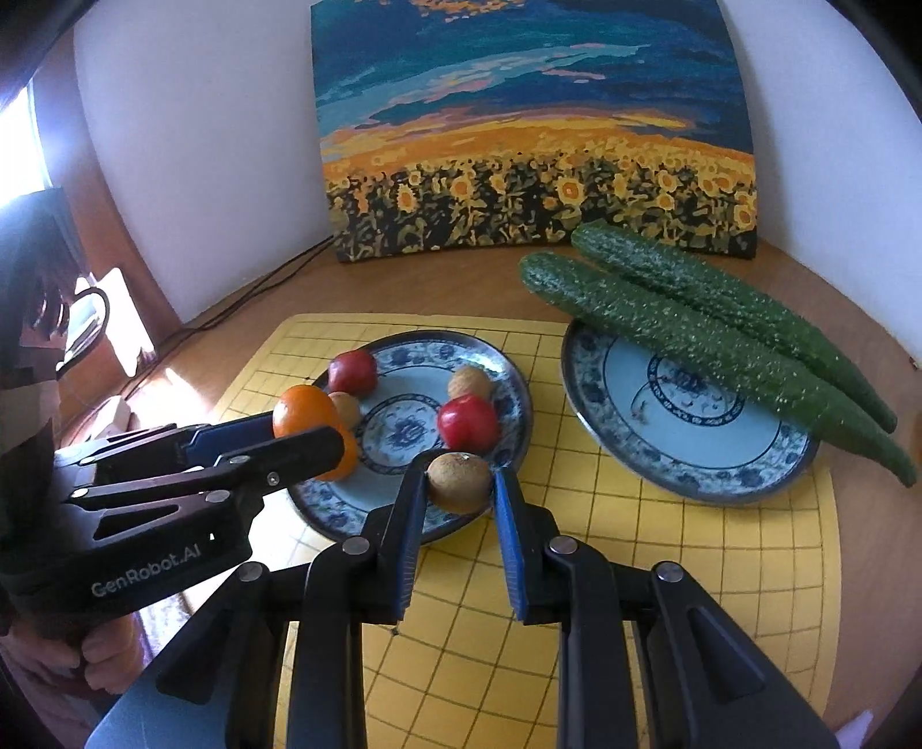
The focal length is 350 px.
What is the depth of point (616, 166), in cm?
27.6
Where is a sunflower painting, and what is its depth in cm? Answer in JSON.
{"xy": [475, 123], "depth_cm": 28.7}
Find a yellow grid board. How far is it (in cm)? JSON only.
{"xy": [459, 677], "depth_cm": 11.1}
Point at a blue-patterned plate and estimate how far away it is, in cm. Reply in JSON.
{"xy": [680, 430], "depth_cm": 16.4}
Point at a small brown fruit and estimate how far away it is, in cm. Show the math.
Position in the image: (459, 477)
Edges: (459, 453), (459, 514)
Size in the image = 514 - 453 = 61 px
Real size ~ 2.1 cm
Depth = focal length * real size / size in the image = 350 * 2.1 / 61 = 12.0 cm
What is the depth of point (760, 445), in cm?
14.2
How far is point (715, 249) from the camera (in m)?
0.285
